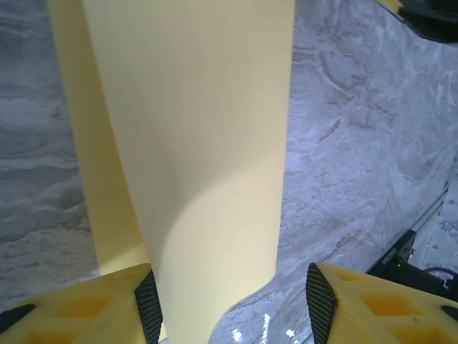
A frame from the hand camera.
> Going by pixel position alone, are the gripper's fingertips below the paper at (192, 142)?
yes
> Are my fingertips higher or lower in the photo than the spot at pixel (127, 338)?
higher
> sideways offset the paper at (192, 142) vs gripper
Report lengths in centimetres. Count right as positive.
-1.7
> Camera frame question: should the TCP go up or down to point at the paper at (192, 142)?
up
